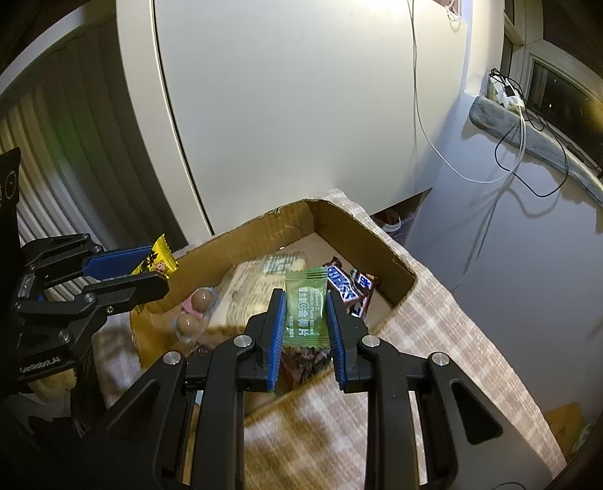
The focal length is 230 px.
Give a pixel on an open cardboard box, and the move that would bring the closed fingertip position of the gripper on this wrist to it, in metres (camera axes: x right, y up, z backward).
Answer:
(396, 260), offset (0.094, 0.014, -0.093)

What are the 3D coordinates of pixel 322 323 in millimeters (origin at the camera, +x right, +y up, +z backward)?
(11, -47, -122)

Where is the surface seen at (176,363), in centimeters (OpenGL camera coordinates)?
(-4.2, -4.2, -6.2)

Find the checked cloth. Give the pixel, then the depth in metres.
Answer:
(452, 332), 0.216 metres

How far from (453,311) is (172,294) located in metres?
0.34

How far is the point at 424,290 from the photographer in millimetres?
257

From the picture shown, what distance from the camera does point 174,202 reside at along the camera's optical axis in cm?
26.8

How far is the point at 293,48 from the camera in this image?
0.705 feet

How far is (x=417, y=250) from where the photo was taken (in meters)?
0.79

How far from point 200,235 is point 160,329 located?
0.15 meters

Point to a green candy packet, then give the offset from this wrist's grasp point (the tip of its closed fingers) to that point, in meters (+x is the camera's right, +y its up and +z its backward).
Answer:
(305, 311), offset (0.001, -0.004, 0.005)

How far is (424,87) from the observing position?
34.7 centimetres

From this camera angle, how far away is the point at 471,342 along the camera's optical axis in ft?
0.67

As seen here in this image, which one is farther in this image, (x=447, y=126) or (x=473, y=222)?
(x=473, y=222)

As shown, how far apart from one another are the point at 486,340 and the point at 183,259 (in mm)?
372

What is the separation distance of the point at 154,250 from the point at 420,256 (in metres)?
0.85

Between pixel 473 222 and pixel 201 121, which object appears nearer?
pixel 201 121

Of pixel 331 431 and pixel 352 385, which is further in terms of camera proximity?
pixel 331 431

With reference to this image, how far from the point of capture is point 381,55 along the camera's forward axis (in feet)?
0.88

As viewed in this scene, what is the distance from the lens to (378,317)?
237 millimetres
